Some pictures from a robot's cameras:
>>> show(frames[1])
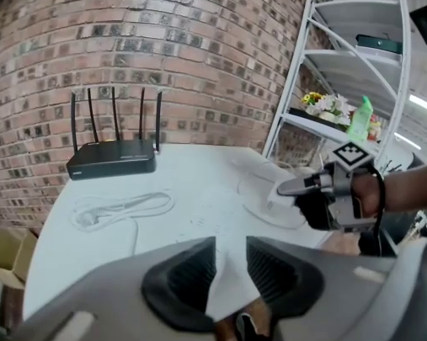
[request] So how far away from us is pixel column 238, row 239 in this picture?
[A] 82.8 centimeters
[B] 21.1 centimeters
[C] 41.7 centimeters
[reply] B
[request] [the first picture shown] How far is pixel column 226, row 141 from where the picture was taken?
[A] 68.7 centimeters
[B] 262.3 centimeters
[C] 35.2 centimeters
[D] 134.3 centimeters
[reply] A
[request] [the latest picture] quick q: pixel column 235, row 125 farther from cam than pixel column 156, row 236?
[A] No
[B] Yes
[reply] B
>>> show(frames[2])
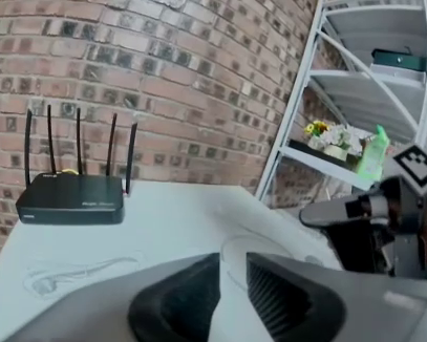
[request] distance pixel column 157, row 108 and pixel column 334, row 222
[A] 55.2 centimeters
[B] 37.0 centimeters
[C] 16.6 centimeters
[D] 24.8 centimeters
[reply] A
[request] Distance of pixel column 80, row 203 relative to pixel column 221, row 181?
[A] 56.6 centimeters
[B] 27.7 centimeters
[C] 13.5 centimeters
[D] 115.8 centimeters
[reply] A
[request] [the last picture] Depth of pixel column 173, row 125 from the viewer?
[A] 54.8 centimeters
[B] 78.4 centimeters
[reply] A
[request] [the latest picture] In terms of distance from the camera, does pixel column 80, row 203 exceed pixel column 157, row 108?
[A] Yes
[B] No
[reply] B
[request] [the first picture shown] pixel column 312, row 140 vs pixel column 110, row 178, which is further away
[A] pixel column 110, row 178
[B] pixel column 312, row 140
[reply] B
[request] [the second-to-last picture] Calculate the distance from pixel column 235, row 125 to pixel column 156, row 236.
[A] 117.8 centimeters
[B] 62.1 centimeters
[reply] B
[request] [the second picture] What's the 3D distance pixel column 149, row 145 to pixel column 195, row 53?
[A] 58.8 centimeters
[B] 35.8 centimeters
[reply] B
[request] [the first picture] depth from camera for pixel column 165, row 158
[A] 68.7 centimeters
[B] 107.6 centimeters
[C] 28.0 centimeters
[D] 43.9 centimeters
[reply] D
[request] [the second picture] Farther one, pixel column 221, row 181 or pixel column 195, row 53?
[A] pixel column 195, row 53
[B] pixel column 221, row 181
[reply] B
